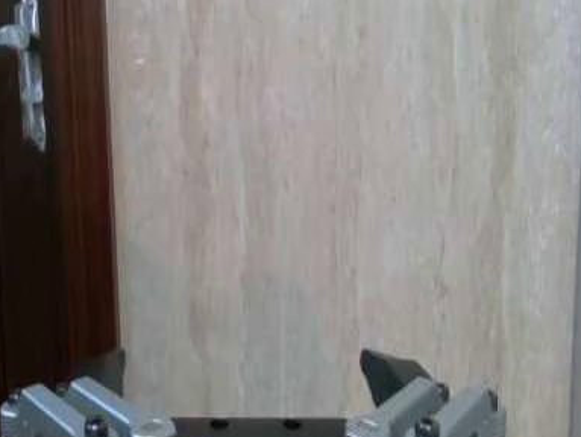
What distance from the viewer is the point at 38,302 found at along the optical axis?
1.994 feet

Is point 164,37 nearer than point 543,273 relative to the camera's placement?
Yes

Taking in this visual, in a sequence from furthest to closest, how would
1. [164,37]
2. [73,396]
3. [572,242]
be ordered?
1. [572,242]
2. [164,37]
3. [73,396]

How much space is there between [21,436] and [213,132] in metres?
0.395

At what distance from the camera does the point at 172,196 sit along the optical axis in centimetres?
51.9

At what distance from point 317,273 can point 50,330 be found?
0.357m

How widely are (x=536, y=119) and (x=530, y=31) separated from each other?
0.068 m

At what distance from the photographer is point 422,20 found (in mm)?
526

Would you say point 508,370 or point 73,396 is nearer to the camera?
point 73,396

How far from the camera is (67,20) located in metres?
0.470

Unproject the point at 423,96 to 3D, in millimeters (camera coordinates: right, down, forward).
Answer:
(137, -96, 535)

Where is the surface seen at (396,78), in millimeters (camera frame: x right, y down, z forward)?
(109, -110, 530)

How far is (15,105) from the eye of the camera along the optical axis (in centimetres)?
57.6

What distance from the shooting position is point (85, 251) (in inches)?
19.44

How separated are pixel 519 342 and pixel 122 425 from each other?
1.741 feet

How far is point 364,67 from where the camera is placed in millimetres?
525

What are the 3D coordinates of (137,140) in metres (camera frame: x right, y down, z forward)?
(-0.164, -0.063, 0.508)

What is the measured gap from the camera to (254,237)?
1.749ft

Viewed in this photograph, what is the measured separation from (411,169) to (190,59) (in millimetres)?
249

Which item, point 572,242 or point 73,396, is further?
point 572,242

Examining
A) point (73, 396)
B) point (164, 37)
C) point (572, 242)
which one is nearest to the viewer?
point (73, 396)

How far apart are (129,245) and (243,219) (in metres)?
0.126

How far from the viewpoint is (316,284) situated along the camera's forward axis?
1.790 feet
